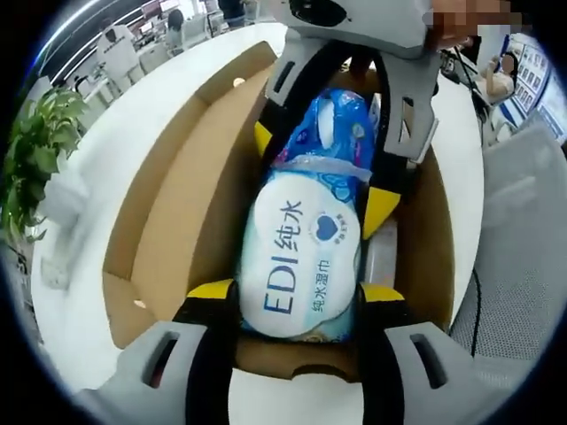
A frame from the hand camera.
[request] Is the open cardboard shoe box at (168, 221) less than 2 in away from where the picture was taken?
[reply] no
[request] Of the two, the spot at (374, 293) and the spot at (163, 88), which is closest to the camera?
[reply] The spot at (374, 293).
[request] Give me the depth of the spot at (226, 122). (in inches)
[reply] I'd say 6.1 in.
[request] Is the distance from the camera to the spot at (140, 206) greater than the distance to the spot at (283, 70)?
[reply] yes
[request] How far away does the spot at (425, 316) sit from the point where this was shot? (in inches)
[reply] Somewhere near 3.5 in.
